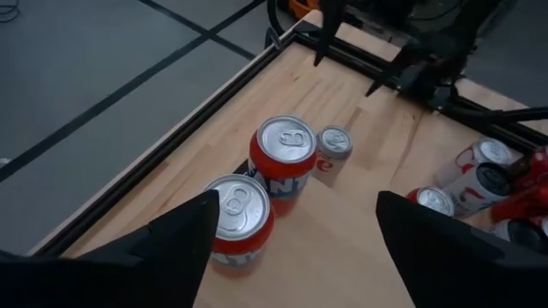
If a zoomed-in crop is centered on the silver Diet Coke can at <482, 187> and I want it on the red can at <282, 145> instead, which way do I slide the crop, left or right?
left

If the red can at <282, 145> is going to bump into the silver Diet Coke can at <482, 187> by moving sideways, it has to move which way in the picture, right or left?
right

